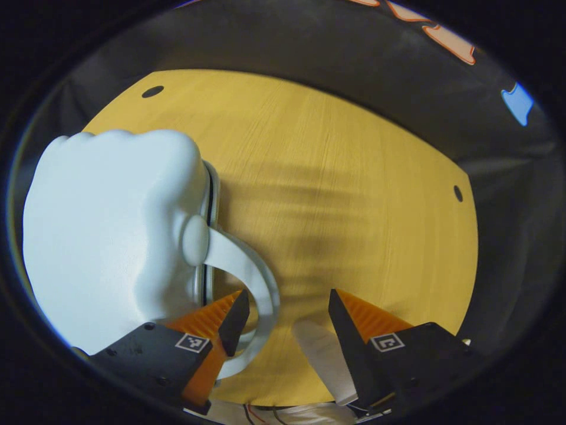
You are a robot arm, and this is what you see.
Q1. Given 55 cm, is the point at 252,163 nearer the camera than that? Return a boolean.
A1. true

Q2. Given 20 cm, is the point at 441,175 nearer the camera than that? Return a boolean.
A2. false

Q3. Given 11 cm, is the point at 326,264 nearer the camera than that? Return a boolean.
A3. false

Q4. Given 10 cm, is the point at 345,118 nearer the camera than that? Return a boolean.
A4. false

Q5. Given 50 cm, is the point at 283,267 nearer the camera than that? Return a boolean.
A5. true

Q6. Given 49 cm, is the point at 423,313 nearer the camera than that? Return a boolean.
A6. true

